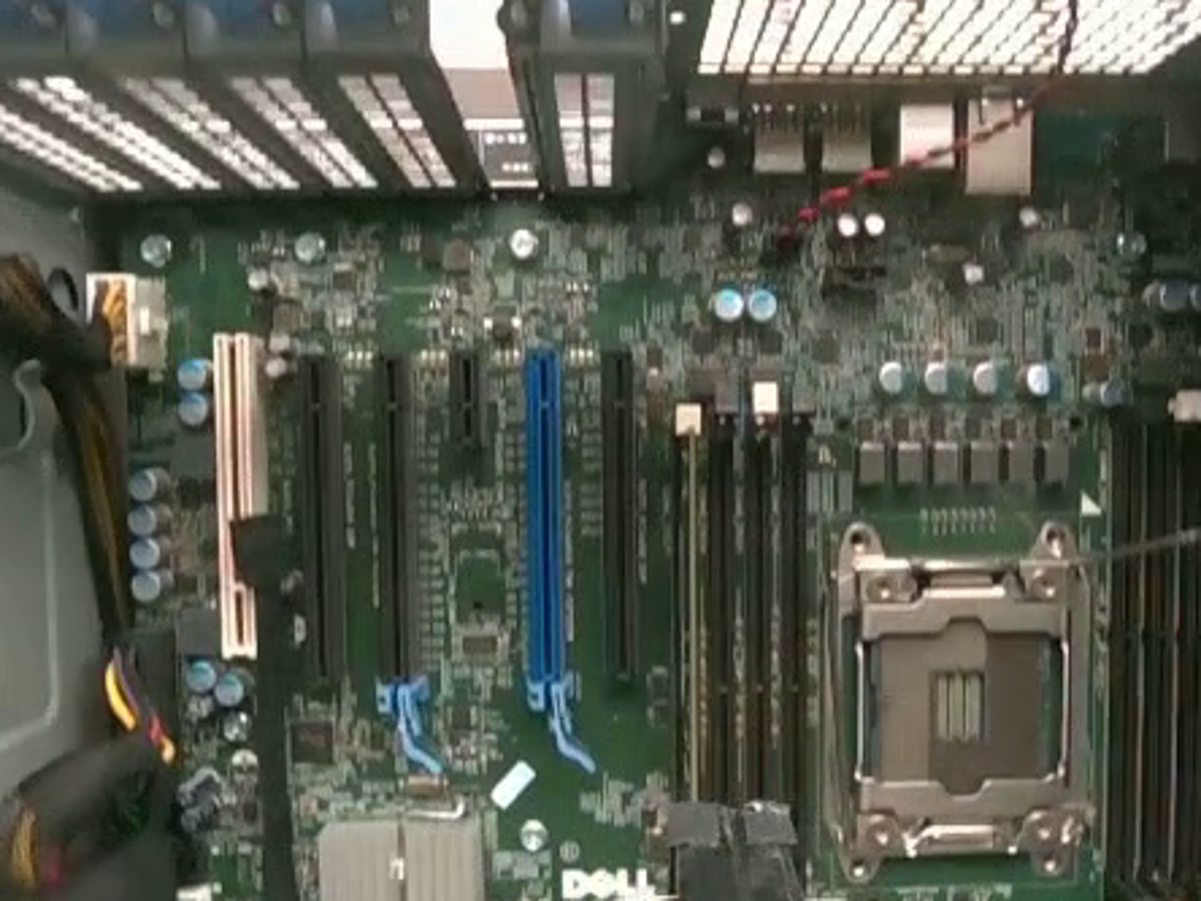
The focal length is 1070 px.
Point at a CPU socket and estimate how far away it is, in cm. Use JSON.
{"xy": [956, 653], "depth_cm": 30.1}
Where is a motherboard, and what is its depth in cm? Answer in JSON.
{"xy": [691, 491], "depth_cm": 27.3}
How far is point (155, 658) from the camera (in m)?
0.28
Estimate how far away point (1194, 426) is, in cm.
29.8
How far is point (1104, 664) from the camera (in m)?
0.31
